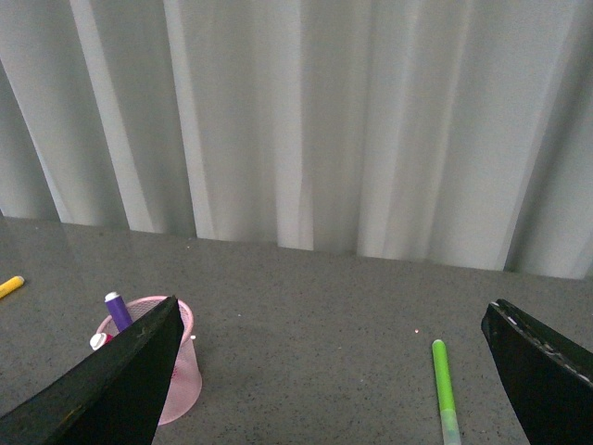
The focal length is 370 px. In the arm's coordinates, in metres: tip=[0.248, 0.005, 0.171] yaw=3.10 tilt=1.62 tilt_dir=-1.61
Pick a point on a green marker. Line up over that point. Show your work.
Green marker: at (445, 388)
Where the gripper would land: below the picture
Gap right in the picture ≈ 0.142 m
Gap up in the picture ≈ 0.190 m
Picture right, in the arm's axes = (cos(yaw), sin(yaw)) = (cos(3.10), sin(3.10)) = (-0.999, 0.042)
Picture up, in the arm's axes = (-sin(yaw), cos(yaw)) = (-0.042, -0.999)
Move = gap right × picture right + gap up × picture up = 0.142 × (-0.999, 0.042) + 0.190 × (-0.042, -0.999) = (-0.150, -0.184) m
Target = tip + move = (0.248, 0.005) + (-0.150, -0.184) = (0.098, -0.179) m
Distance to move = √((-0.150)² + (-0.184)²) = 0.237 m
Lined up before moving (within 0.02 m)? 0.237 ≥ 0.02, so no
